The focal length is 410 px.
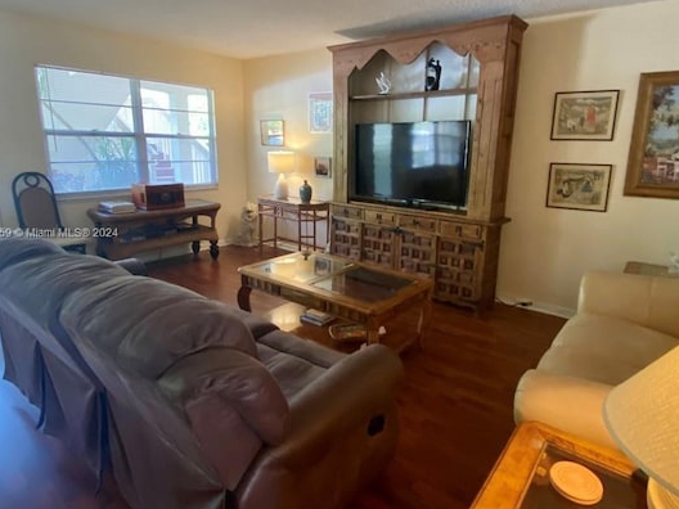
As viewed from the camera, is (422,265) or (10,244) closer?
(10,244)

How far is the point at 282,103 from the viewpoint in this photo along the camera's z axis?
494cm

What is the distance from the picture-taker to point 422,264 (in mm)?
3599

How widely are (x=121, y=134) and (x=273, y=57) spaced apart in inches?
75.9

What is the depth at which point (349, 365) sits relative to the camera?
144 cm

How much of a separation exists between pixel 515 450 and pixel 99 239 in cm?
414

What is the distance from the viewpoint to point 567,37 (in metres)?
2.93

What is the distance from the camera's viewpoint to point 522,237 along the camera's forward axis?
344cm

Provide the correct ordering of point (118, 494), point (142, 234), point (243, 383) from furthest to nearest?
point (142, 234), point (118, 494), point (243, 383)

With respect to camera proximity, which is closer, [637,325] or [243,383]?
[243,383]

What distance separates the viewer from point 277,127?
506 cm

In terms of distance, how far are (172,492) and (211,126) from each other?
4.62 metres

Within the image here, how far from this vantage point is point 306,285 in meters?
2.65

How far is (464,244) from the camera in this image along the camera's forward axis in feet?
10.9

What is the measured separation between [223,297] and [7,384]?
5.13 feet

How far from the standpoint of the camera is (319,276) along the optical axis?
284cm

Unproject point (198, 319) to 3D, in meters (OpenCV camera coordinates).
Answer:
(-0.35, 0.16, 1.06)

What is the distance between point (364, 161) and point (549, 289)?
2.03 metres

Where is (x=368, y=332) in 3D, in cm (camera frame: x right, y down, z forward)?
(17, 43, 231)

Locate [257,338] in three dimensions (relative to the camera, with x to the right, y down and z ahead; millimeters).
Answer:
(-390, 404, 2034)

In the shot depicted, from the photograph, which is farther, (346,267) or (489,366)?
(346,267)

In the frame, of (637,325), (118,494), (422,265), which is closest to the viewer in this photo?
(118,494)

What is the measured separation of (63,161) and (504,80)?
161 inches
